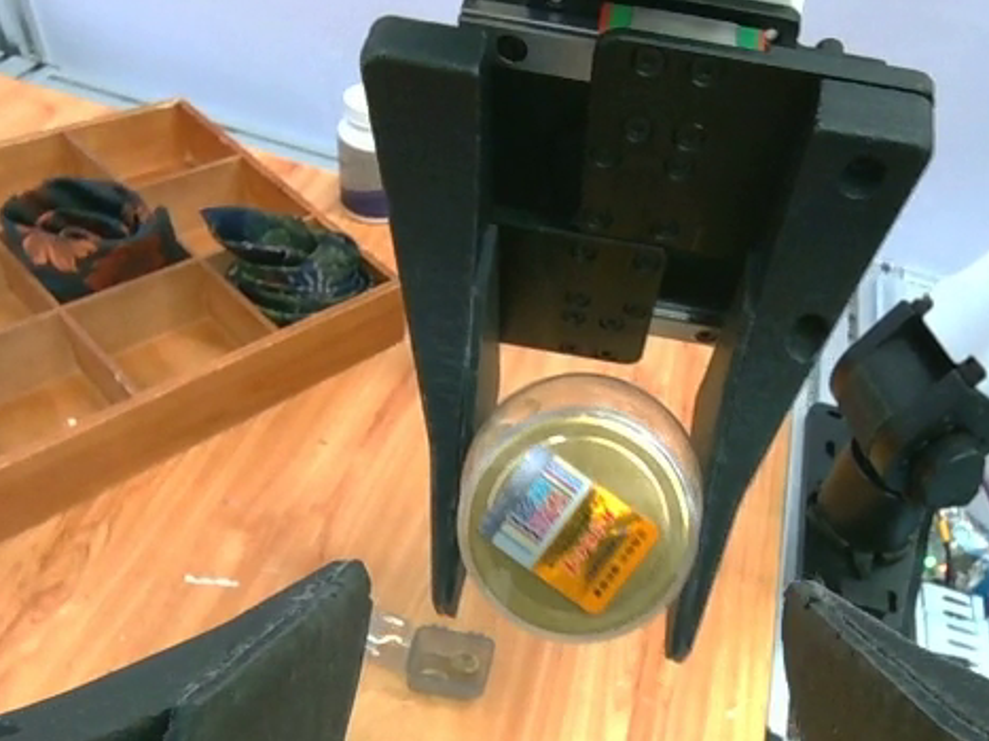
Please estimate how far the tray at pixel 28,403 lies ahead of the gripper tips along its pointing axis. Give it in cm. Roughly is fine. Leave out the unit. 25
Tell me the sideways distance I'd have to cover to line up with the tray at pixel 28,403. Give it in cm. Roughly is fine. 32 left
